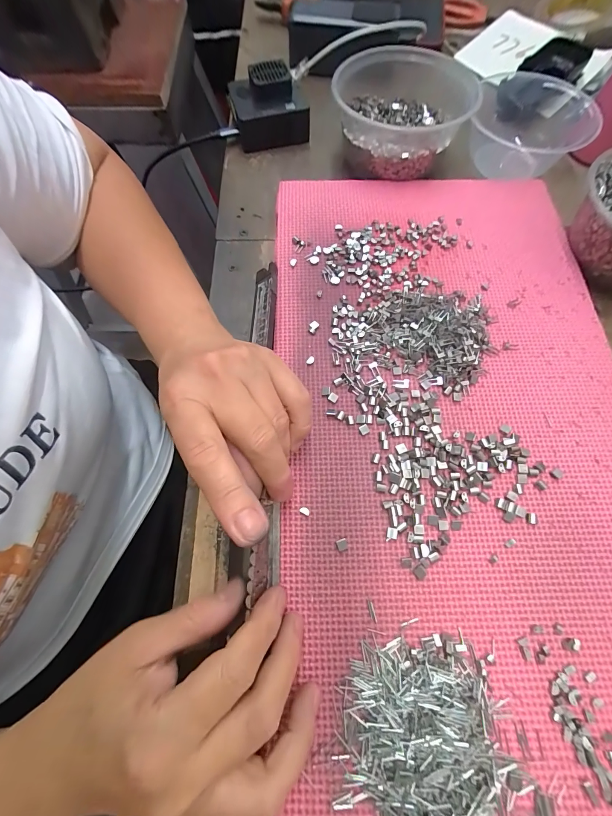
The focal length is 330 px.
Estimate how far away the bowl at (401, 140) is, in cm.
33.7
